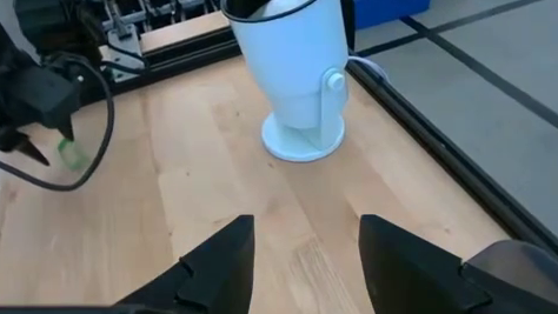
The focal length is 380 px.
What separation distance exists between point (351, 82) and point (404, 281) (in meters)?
0.49

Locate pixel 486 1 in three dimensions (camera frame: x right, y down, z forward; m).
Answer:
(1.254, -0.938, 2.330)

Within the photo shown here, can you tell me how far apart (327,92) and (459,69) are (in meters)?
1.79

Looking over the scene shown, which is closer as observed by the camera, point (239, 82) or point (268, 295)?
point (268, 295)

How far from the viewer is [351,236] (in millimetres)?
371

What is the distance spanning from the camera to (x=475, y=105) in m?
1.72

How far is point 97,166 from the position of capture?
1.592ft

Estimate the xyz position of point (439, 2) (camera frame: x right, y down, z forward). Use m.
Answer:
(0.997, -0.958, 2.394)

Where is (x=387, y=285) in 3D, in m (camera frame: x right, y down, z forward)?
(0.025, 0.029, 0.086)

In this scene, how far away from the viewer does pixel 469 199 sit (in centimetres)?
38.5

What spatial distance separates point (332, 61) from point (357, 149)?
12.7 centimetres

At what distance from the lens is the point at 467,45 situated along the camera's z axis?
2.05 meters

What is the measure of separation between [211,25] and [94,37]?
23.2 cm

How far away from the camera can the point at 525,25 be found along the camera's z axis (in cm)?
210.7

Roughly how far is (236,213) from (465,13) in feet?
7.75

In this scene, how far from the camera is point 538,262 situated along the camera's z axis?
25.6cm

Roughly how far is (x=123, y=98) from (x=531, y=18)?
236.4 cm

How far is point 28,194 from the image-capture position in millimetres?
465

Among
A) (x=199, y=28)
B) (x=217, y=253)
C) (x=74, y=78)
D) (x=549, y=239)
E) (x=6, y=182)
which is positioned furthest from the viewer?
(x=199, y=28)

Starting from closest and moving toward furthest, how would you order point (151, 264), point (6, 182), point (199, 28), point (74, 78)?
point (151, 264) < point (74, 78) < point (6, 182) < point (199, 28)

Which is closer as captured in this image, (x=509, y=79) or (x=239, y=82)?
(x=239, y=82)

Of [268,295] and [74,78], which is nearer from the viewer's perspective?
[268,295]

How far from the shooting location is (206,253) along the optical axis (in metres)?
0.08
